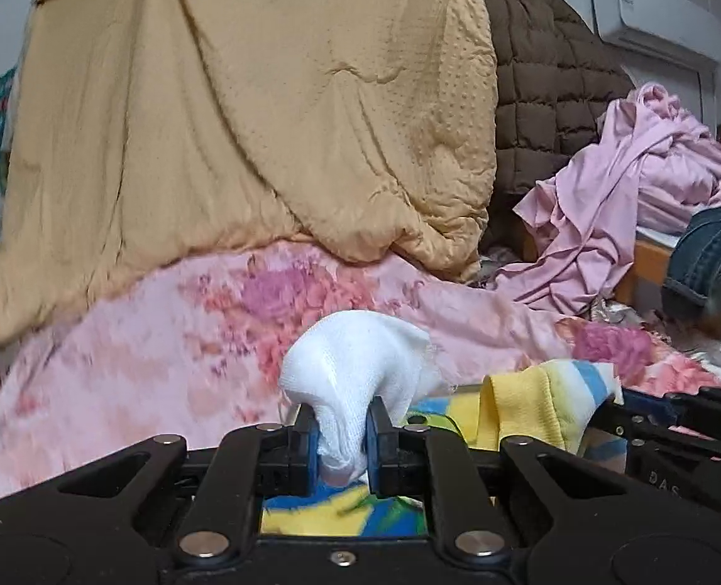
What's the camera depth reading for the spot at 252,7?
[a] 1.921 m
[b] 1.019 m
[b] 1.019 m

Distance of the spot at 320,245 from the lens?
[a] 0.478 m
[b] 0.903 m
[c] 0.253 m
[b] 0.903 m

Is the spot at 313,158 more than 2 m from where the picture was taken?
[a] No
[b] Yes
[a] No

